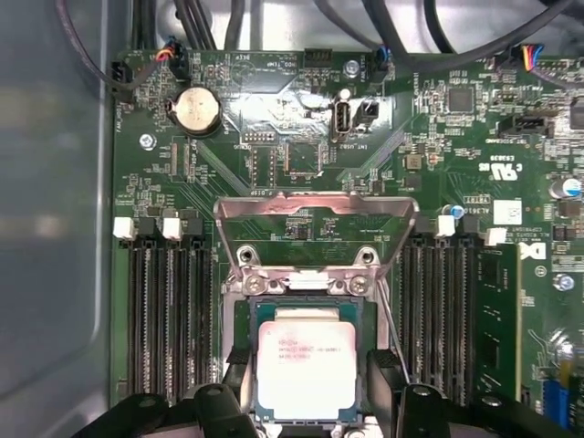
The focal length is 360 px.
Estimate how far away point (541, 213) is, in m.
0.169
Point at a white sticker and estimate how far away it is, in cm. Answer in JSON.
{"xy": [505, 210], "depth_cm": 16.9}
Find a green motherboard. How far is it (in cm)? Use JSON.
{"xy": [481, 137], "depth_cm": 17.0}
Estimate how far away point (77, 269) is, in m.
0.145
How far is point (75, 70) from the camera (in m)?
0.141
